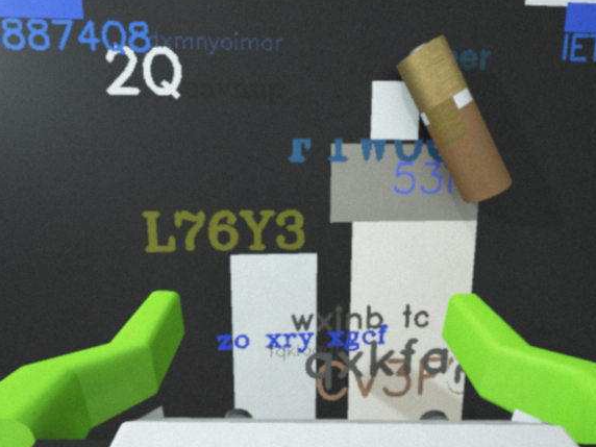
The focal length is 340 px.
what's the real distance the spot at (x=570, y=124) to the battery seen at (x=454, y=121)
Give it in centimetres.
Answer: 7.2 cm
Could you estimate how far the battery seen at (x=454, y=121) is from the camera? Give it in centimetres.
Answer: 14.7 cm
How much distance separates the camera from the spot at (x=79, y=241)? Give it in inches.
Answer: 6.2 in
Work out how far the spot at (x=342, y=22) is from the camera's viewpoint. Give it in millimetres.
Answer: 158 mm
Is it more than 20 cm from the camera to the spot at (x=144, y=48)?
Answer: No
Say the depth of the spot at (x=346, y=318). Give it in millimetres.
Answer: 174 mm
